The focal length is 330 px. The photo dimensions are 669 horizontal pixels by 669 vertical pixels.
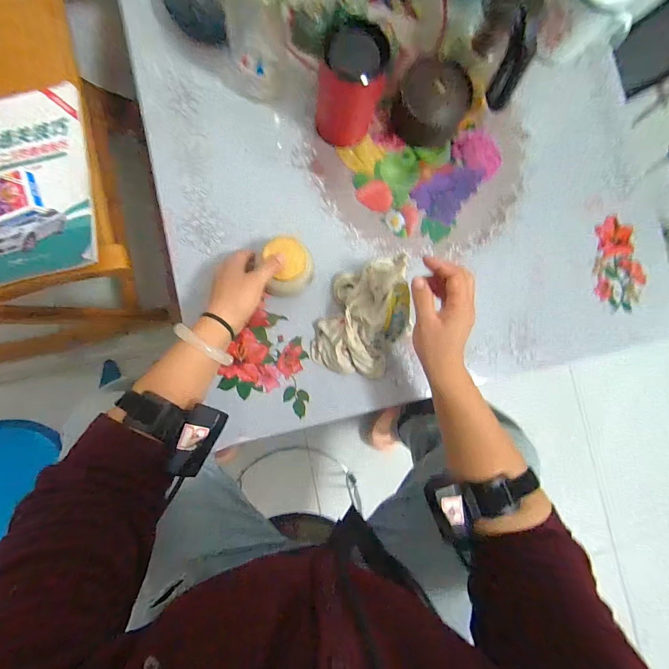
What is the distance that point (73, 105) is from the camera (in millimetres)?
462

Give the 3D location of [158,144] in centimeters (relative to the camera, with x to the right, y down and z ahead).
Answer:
(-25.4, -27.5, 47.7)

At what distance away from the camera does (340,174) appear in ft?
1.675

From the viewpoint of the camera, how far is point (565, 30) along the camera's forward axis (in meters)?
0.523

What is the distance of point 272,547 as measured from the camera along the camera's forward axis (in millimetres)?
472

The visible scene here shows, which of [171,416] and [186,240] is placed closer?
[171,416]

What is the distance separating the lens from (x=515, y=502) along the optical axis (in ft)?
1.122

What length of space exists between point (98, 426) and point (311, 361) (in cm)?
25.8

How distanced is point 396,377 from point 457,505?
19.1 cm

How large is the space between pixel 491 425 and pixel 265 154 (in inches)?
19.06

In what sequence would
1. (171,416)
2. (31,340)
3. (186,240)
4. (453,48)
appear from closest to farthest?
(171,416)
(186,240)
(453,48)
(31,340)

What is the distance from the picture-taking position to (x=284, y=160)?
0.502 meters

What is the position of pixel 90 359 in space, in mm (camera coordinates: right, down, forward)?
(-802, 81, 1087)

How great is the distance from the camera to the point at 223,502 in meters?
0.448

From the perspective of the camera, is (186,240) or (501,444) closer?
(501,444)

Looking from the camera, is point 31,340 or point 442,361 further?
point 31,340

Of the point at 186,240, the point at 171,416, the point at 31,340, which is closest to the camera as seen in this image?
the point at 171,416

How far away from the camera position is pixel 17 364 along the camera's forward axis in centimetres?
93.2

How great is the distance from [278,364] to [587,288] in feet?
1.694

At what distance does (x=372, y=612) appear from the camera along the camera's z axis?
315 mm

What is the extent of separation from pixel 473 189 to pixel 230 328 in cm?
44.2

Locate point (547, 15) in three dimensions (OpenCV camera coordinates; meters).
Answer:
(0.331, -0.497, 0.515)

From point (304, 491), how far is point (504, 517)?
1.962ft
